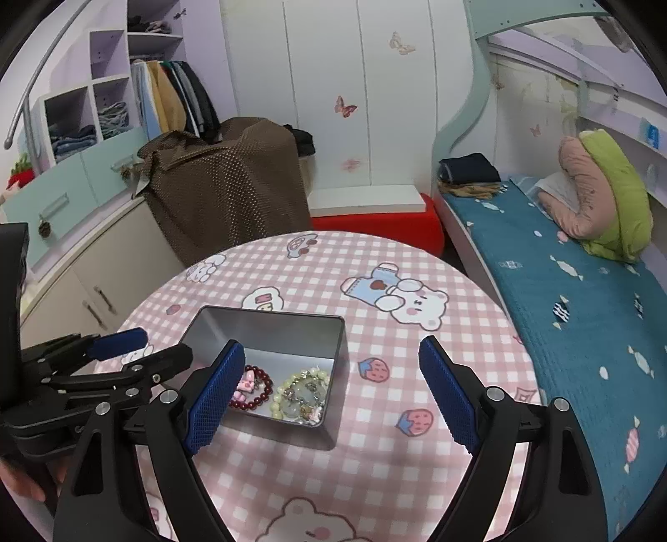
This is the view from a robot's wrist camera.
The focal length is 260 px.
> Estimate how far pixel (295, 89) lies from pixel (386, 207) in the physical scene.
33.9 inches
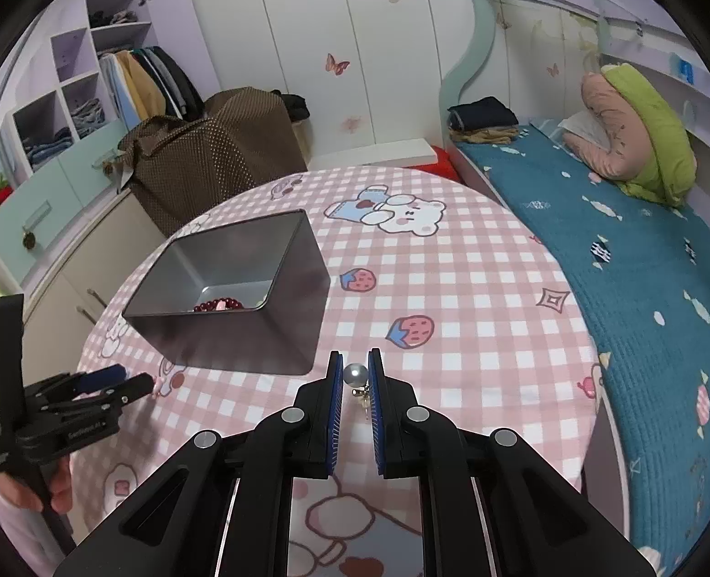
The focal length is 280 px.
> Estimate how far pixel (304, 109) lies from pixel (555, 153) in the physical scene.
49.0 inches
